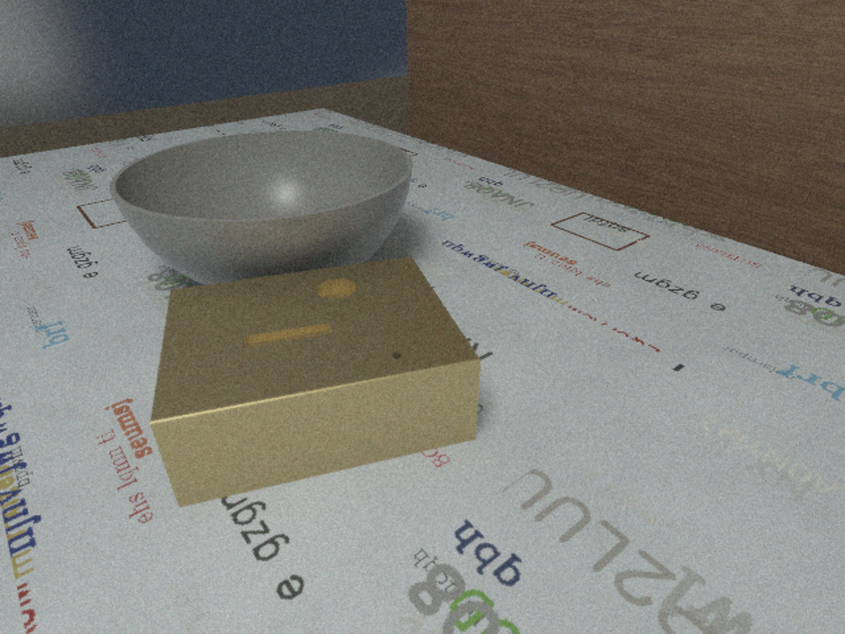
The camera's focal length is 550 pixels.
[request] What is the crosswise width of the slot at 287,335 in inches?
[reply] 0.4 inches.
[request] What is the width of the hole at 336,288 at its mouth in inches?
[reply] 0.8 inches.
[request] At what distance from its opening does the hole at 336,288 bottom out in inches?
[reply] 0.3 inches.
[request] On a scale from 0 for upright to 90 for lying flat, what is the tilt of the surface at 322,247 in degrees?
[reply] 20 degrees.
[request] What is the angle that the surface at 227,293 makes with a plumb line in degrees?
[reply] 90 degrees.
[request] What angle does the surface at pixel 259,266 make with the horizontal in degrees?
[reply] 65 degrees.
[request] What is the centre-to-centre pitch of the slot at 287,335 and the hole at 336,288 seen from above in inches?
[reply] 1.7 inches.
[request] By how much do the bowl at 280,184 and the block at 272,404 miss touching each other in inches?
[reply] 0.5 inches.
